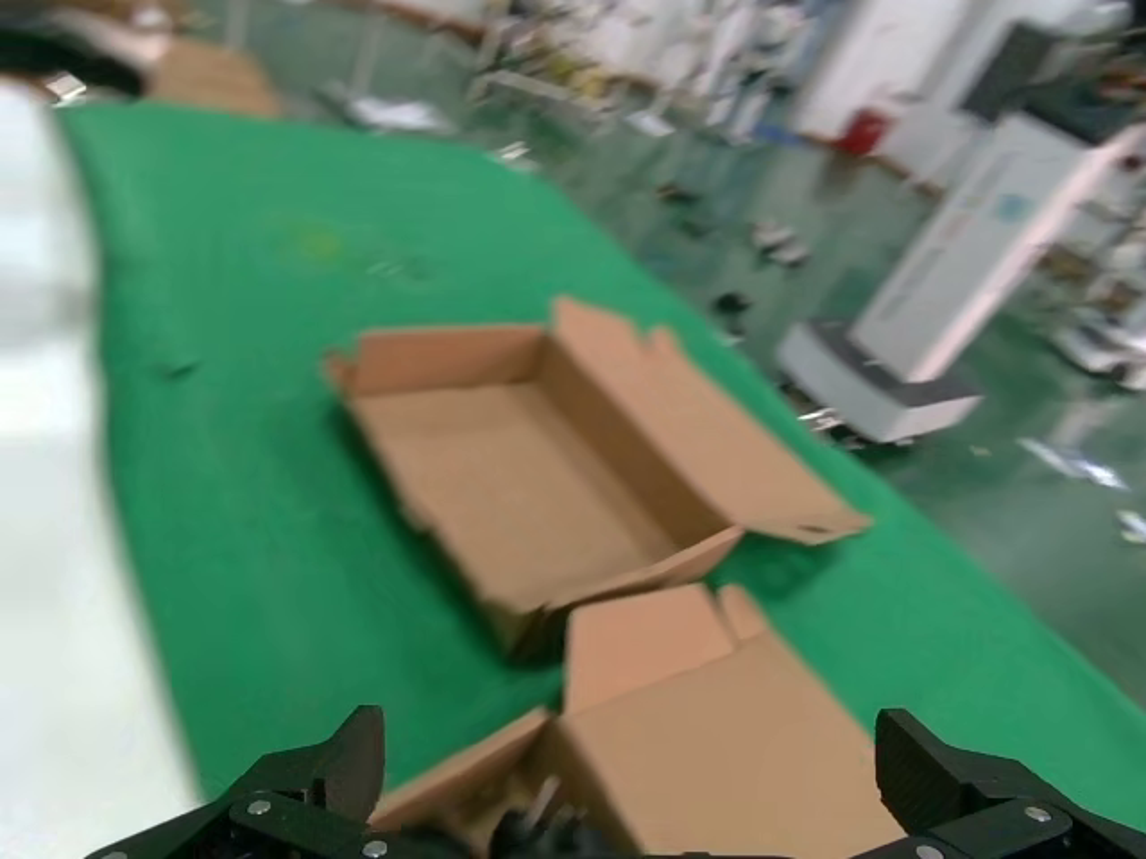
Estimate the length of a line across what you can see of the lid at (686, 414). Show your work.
Actual size ≈ 31.7 cm
Opposite edges: (562, 298), (822, 542)
Size in pixels = √((822 − 562)² + (542 − 298)²) = 357 px
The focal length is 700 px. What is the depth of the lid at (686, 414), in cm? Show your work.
Distance from the camera = focal length × actual size ÷ size in pixels = 700 × 31.7 ÷ 357 = 62.2 cm
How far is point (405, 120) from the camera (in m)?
3.562
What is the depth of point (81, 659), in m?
0.319
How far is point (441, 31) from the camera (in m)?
4.914
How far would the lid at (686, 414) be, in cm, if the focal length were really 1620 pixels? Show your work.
Distance from the camera = focal length × actual size ÷ size in pixels = 1620 × 31.7 ÷ 357 = 143.8 cm
